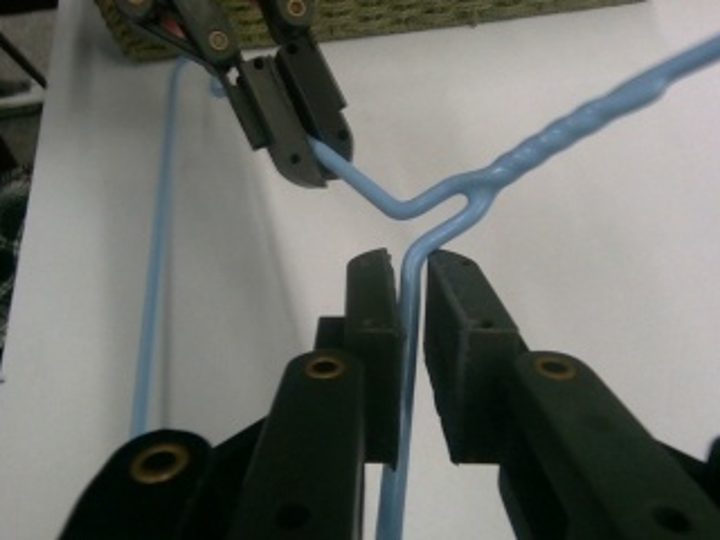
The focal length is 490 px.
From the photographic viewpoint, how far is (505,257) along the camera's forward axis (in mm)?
260

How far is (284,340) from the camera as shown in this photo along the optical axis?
244 mm

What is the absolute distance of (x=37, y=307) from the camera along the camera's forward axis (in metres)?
0.255

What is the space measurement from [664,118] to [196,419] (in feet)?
1.050

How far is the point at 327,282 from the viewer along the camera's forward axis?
257 mm

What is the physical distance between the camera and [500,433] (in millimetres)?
75

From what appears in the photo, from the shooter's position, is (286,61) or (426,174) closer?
(286,61)

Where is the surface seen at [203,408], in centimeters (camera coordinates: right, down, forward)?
(-7.3, 6.5, 23.1)

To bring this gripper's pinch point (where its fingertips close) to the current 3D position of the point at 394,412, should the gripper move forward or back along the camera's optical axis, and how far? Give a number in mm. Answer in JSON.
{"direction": "back", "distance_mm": 34}

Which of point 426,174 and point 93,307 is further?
point 426,174

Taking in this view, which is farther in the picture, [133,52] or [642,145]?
[133,52]

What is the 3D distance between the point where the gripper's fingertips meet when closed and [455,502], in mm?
139

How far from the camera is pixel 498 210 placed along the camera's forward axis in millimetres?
273

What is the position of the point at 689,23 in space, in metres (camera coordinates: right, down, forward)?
(0.230, -0.172, 0.336)

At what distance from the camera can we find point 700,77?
0.314m

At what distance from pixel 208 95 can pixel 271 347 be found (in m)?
0.176

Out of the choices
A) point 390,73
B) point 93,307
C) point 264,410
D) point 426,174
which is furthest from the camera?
point 390,73

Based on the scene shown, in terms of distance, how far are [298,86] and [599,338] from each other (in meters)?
0.189

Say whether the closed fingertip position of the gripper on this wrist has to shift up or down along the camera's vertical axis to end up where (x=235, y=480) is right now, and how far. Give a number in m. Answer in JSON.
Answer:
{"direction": "down", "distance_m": 0.020}

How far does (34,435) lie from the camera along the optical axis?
8.96 inches

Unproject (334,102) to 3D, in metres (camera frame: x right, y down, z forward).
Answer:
(-0.007, -0.049, 0.142)

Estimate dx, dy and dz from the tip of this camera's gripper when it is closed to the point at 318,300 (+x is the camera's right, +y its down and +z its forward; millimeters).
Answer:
(-31, 9, 140)

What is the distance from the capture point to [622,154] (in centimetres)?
28.8

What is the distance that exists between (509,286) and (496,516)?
0.355 ft

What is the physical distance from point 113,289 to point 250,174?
0.098m

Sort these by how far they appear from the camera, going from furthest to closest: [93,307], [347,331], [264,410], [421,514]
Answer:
[93,307], [264,410], [421,514], [347,331]

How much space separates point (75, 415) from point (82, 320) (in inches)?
1.89
